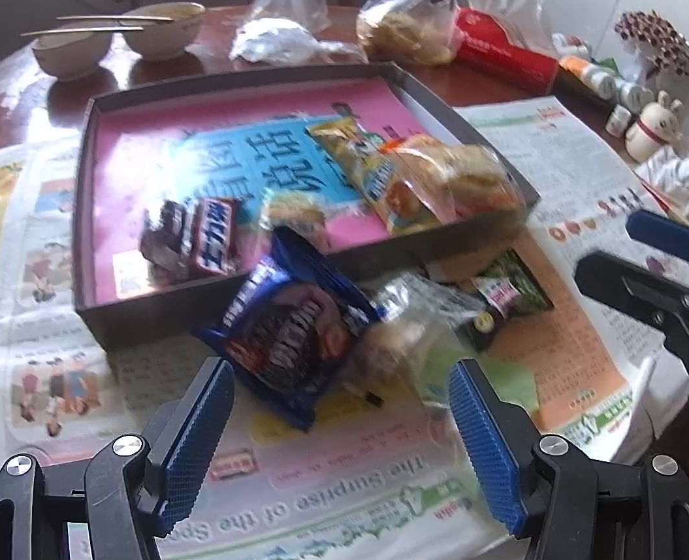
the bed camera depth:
Not visible.
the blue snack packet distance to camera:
6.9 inches.
